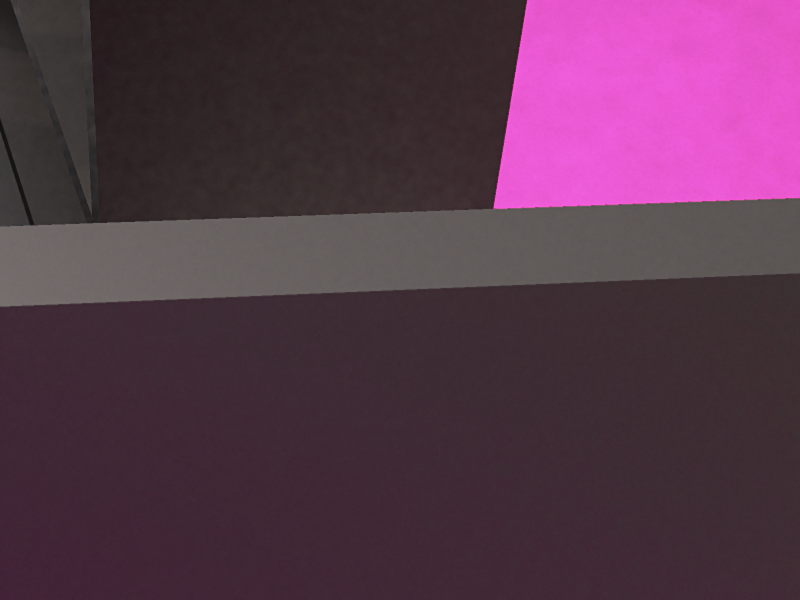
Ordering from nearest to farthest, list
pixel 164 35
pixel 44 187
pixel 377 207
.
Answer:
pixel 164 35, pixel 377 207, pixel 44 187

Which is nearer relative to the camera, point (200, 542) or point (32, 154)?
point (200, 542)

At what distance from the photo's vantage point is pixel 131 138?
0.726m

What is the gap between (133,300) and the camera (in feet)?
1.155

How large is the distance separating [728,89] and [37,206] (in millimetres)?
1589

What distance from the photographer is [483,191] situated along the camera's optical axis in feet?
2.678

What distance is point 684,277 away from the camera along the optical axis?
1.203 ft

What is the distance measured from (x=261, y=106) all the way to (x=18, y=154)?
0.974ft

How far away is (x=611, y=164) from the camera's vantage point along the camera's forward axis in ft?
7.625

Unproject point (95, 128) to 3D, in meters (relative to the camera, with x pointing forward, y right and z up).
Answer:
(0.716, -0.112, 0.063)

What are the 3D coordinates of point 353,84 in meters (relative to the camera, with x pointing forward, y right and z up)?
(0.745, -0.018, 0.082)

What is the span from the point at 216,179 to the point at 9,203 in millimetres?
268

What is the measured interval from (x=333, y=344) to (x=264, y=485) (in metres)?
0.045

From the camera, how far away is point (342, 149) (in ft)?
2.522

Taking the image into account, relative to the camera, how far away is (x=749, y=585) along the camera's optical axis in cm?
45.0

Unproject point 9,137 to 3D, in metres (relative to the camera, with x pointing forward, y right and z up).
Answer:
(1.005, -0.201, 0.084)

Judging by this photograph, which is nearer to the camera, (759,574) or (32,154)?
(759,574)

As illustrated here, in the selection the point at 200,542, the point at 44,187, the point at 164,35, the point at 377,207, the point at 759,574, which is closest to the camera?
the point at 200,542

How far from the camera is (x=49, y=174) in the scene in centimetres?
98.9

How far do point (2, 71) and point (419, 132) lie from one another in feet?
1.134

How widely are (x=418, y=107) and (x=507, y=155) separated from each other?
5.124 ft

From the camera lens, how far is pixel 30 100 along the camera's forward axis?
3.363ft

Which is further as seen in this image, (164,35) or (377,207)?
(377,207)
